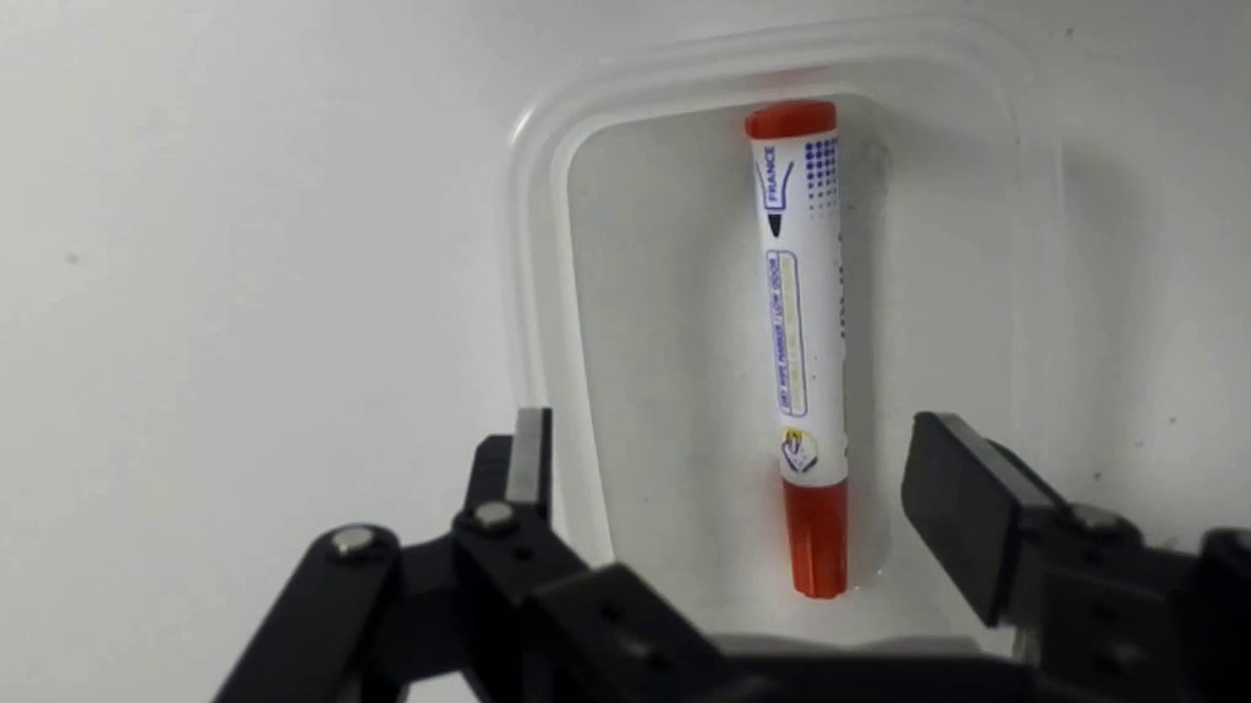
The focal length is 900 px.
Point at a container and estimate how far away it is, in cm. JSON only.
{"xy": [635, 291], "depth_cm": 23.3}
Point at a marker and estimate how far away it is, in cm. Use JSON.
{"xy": [793, 128], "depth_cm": 20.2}
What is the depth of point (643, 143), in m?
0.221
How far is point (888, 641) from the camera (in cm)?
26.7
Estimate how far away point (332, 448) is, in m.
0.242
